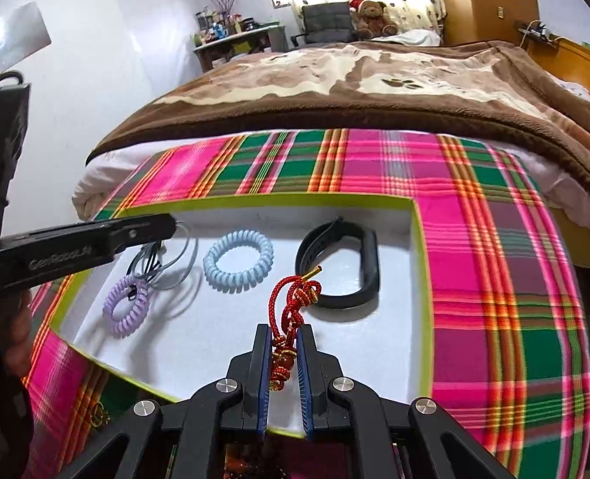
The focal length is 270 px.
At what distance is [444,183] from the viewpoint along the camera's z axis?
8.78 inches

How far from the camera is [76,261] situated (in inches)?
3.36

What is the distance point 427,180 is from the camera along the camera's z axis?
0.233 meters

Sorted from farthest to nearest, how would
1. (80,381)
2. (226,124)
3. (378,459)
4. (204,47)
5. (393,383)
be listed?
(204,47) → (226,124) → (80,381) → (393,383) → (378,459)

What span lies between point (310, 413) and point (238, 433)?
21 mm

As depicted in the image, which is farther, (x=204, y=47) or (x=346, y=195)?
(x=204, y=47)

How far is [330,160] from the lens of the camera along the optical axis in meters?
0.282

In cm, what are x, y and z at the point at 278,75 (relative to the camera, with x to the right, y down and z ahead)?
(-5.1, -60.2, 85.1)

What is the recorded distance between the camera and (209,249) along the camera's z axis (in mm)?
208

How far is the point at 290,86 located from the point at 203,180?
1.910 ft

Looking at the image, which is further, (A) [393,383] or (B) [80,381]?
(B) [80,381]

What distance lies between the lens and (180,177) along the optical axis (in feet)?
1.089

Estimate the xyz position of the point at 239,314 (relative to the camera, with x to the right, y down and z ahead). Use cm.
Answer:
(-3.7, 4.9, 17.0)

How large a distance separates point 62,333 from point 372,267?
264 millimetres

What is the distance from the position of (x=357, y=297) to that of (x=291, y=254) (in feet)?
0.214

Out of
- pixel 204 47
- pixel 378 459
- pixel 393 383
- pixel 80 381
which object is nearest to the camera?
pixel 378 459

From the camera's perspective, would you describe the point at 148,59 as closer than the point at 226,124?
No

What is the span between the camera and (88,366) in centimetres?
15.7

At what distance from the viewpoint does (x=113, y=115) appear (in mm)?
1278

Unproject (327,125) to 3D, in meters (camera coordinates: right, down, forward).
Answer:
(0.058, -0.202, 0.440)

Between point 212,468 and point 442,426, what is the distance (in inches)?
2.27

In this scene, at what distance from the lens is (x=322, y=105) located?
44.5 centimetres

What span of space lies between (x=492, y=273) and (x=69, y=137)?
1.726 m
